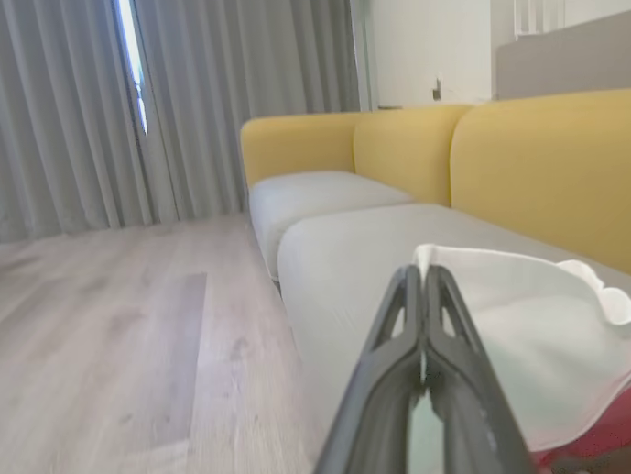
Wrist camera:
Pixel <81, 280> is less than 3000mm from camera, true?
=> yep
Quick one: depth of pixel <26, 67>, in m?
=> I'd say 3.092m.
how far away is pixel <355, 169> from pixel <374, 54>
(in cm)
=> 92.4cm
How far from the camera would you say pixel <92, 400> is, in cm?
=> 125.2cm or so.
